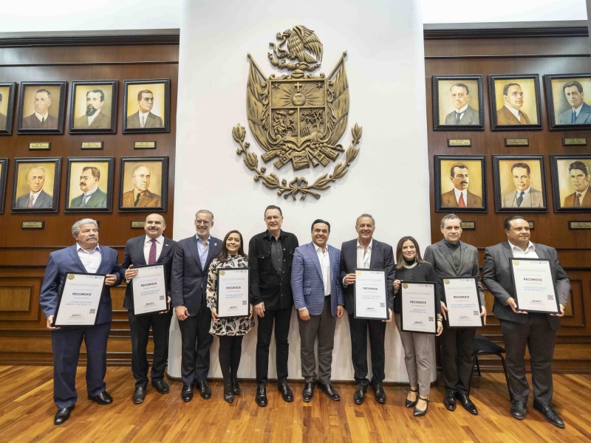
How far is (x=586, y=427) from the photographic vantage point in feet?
8.38

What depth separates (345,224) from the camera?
356 cm

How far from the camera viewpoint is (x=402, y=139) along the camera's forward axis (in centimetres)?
362

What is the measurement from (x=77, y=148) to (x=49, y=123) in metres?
0.56

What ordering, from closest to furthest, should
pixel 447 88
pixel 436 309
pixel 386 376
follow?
1. pixel 436 309
2. pixel 386 376
3. pixel 447 88

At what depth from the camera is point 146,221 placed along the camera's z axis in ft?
10.2

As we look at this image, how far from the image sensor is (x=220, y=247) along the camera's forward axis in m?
3.25

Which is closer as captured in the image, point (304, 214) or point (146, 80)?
point (304, 214)

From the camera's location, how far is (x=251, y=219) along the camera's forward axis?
3.61m

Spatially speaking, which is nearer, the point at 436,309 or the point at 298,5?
the point at 436,309

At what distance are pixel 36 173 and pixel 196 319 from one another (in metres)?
3.35

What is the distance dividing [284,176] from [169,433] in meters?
2.61

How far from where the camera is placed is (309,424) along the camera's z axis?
257 centimetres

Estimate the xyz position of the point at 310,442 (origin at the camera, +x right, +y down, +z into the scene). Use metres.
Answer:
(0.11, 1.61, 2.32)

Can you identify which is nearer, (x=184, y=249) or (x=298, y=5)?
(x=184, y=249)

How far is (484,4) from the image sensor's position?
453 centimetres

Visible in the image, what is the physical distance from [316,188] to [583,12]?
461 cm

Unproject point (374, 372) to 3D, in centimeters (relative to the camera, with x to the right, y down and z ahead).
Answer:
(77, 147, 309)

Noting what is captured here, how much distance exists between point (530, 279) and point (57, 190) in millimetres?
5610

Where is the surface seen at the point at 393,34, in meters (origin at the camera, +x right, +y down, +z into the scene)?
(1.14, -2.18, 3.71)

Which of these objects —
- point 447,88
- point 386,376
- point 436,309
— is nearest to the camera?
point 436,309

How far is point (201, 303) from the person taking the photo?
3133 millimetres

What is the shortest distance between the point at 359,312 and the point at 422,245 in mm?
1119
